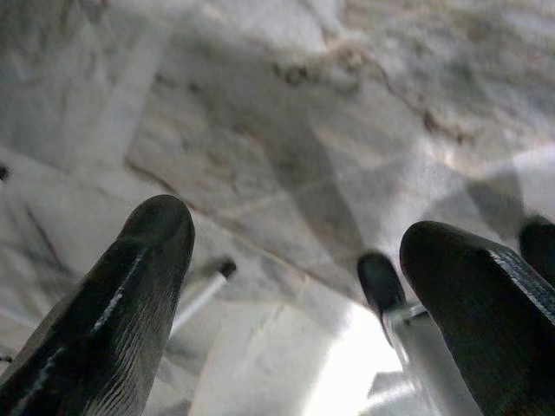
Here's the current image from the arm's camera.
Operator: How far away does the point at [423, 114] sit from the point where this was shot? Tell me briefly.
Robot: I'd say 65.8 cm.
Operator: Need depth of the point at [484, 129] from the camera. Tell me briefly.
Robot: Approximately 64.7 cm.
Operator: distance from the point at [317, 278] to the point at [278, 369]? Tell me briefly.
Robot: Roughly 19.9 cm.
Operator: 120 cm — is the point at [278, 369] closer than that to the camera? Reply YES or NO.
Robot: YES.
Operator: Can you measure the point at [423, 114] to the point at [165, 160]? Tell me briefly.
Robot: About 51.6 cm apart.
Operator: What is the depth value of the point at [317, 278]? Tell me briefly.
Robot: Its depth is about 68.2 cm.
